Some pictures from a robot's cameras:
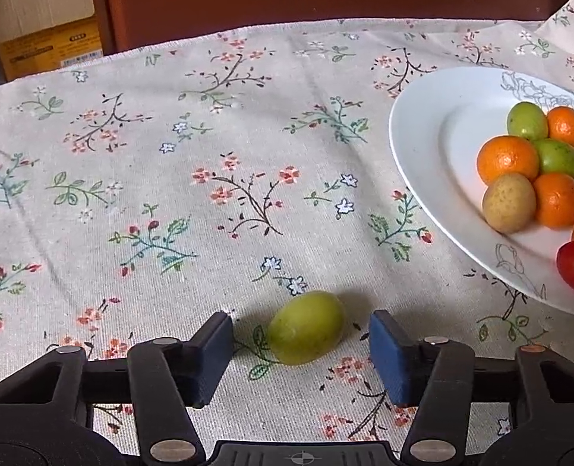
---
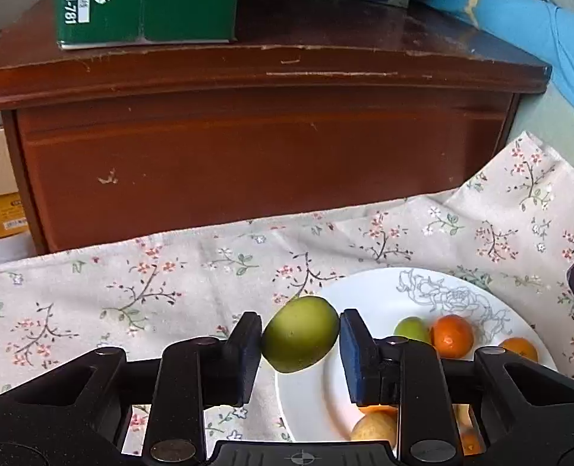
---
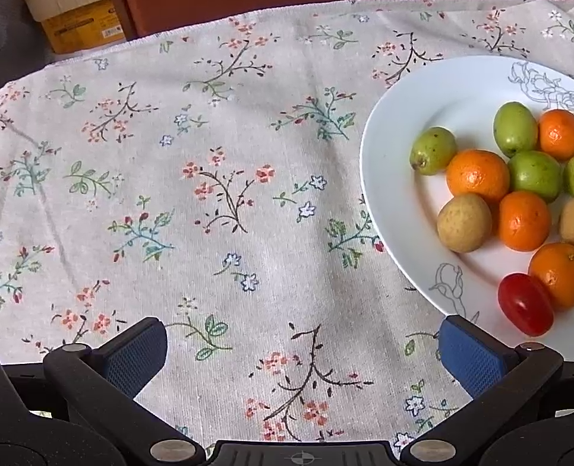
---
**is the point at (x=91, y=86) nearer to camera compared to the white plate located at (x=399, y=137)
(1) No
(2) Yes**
1

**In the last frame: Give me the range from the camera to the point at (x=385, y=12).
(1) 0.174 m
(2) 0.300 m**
2

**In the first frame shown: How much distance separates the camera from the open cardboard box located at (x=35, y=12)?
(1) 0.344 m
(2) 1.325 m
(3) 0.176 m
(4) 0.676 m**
1

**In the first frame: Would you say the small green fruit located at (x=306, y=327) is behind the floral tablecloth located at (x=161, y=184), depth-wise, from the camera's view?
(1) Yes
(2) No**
2

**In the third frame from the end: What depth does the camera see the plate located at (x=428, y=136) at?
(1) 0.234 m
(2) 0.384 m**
1

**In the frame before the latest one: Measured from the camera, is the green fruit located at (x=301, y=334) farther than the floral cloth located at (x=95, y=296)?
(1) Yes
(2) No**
2

